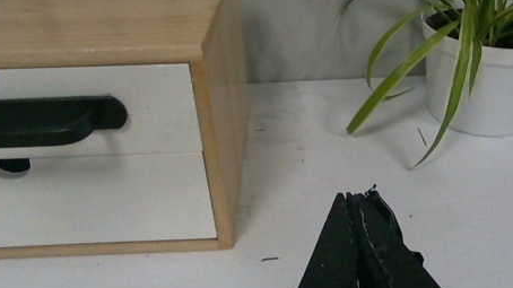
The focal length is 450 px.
Q: Does the handle at (33, 121) lie on the left-hand or right-hand side of the gripper?
a) right b) left
A: b) left
Q: what sideways move puts the gripper in line with the potted plant at (470, 51)?
a) left by 178 mm b) right by 178 mm
A: b) right by 178 mm
Q: What distance along the pointing axis separates the jaws from the handle at (33, 121)?
a) 90 mm b) 130 mm c) 189 mm
A: c) 189 mm
Q: How deep is the potted plant at (470, 51) relative to the fingertips, in the gripper's pointing direction?
a) 603 mm b) 371 mm
A: b) 371 mm
